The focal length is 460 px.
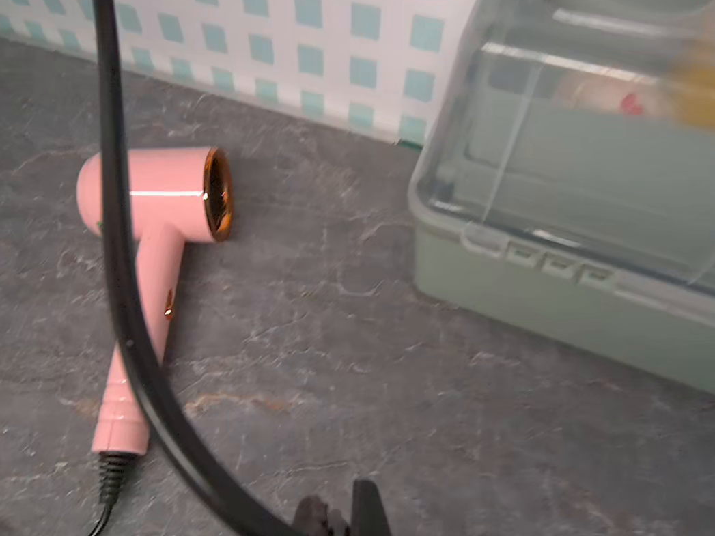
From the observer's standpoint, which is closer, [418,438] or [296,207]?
[418,438]

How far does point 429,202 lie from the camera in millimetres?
286

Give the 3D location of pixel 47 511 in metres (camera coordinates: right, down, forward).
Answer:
(-0.206, 0.150, 0.289)

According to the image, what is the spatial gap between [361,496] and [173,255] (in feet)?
1.018

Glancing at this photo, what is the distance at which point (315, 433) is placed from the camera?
12.63 inches

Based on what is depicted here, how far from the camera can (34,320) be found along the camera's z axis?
1.188 ft

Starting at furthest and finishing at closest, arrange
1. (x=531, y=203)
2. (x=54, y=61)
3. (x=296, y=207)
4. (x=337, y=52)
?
(x=54, y=61) → (x=337, y=52) → (x=296, y=207) → (x=531, y=203)

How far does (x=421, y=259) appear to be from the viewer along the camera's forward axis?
33.7cm

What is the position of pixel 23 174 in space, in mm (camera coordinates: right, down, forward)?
(-344, -90, 450)

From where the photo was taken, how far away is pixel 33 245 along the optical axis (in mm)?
402

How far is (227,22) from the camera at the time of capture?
1.625 ft

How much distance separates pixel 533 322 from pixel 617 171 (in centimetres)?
13.7

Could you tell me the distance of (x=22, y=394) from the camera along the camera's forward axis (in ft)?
1.082

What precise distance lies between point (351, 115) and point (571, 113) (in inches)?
13.22

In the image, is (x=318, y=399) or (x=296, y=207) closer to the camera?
(x=318, y=399)

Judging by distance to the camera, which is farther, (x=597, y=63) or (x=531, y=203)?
(x=531, y=203)

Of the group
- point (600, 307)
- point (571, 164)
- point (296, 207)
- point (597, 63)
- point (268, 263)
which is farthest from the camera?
point (296, 207)

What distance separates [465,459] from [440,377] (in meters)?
0.056

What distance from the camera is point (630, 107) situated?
0.213 meters

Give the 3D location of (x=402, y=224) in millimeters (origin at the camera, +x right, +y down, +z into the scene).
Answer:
(39, -37, 423)

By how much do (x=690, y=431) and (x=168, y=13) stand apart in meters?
0.609

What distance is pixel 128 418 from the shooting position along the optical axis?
0.293m
